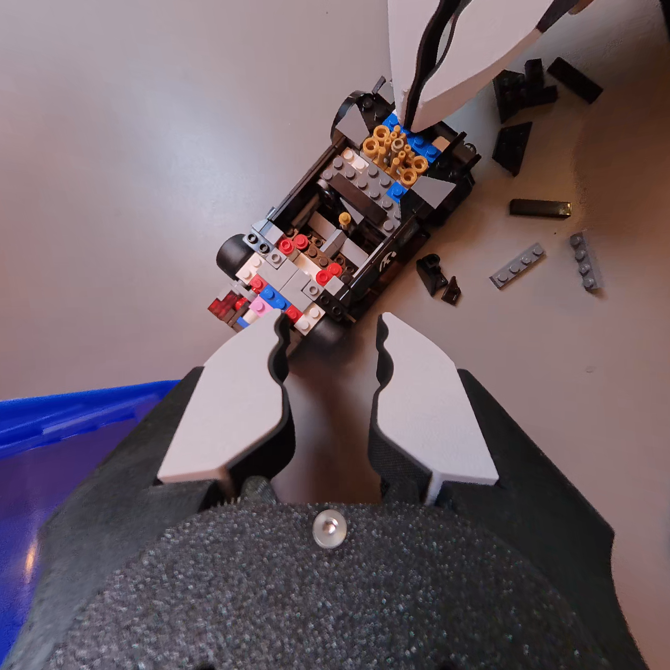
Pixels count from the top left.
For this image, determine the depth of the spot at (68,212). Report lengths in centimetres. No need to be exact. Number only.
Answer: 17
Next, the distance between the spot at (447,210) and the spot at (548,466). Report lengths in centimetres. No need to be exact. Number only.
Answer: 12
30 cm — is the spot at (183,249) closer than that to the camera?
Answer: Yes.
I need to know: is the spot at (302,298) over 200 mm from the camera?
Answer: No.
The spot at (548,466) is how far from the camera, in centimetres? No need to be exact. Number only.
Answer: 6
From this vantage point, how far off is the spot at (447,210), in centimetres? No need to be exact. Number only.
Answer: 15
